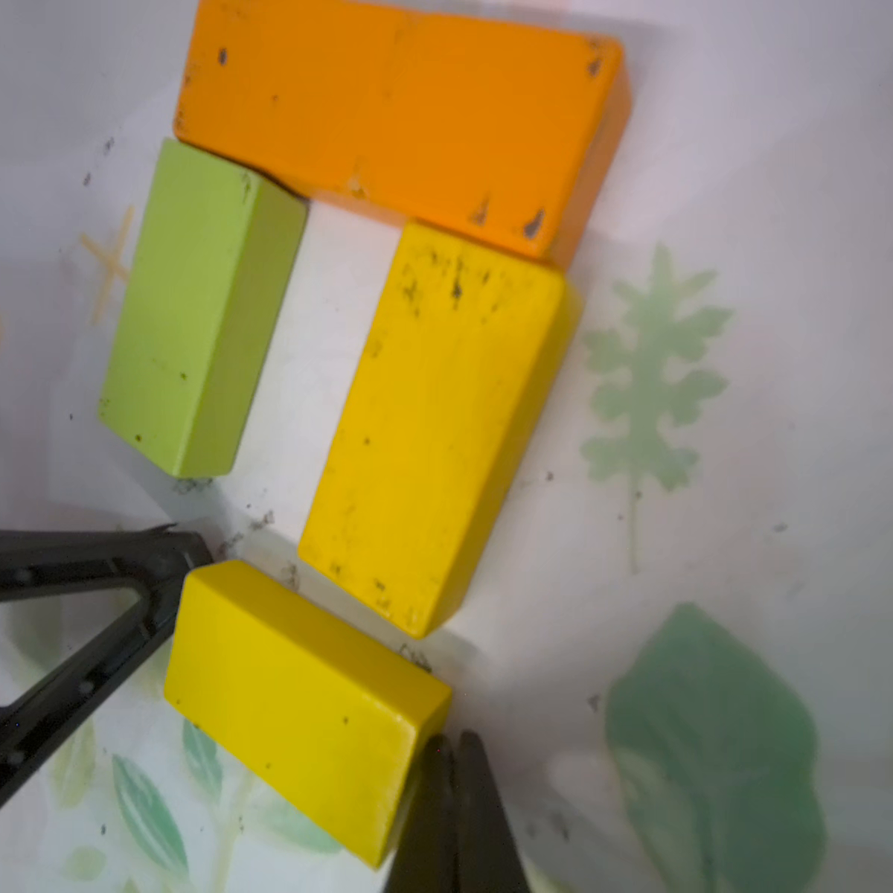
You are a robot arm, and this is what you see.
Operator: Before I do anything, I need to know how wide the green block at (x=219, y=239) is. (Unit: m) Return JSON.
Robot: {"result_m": 0.033}
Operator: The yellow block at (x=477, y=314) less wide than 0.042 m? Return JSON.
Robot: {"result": true}
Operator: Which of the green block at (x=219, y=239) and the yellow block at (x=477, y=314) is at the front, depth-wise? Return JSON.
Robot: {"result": "yellow block"}
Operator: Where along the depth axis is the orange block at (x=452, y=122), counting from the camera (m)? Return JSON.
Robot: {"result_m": 0.077}
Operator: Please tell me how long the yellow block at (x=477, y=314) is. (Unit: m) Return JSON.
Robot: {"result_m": 0.058}
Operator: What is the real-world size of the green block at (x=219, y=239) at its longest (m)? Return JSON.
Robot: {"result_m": 0.059}
